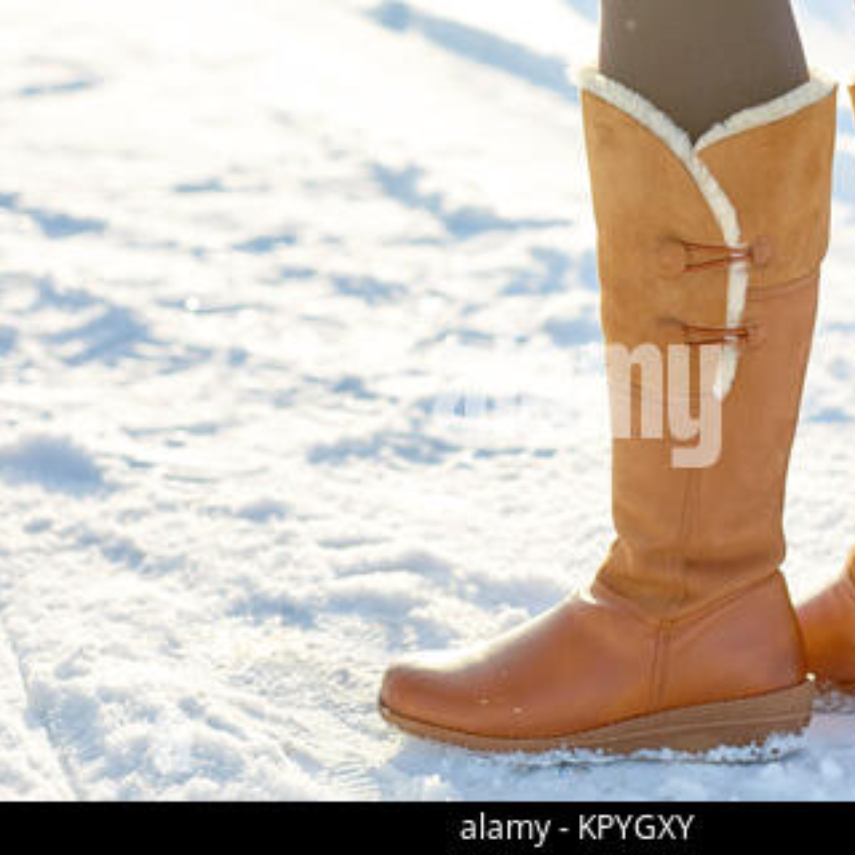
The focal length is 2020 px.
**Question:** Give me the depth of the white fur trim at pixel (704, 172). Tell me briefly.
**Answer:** That's 1.16 m.

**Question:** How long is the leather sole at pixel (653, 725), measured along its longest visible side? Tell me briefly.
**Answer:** close to 0.26 m

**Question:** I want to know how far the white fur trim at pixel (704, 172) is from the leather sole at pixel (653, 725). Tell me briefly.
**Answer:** They're about 0.34 m apart.

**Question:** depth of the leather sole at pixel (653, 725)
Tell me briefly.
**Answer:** Roughly 1.25 m.

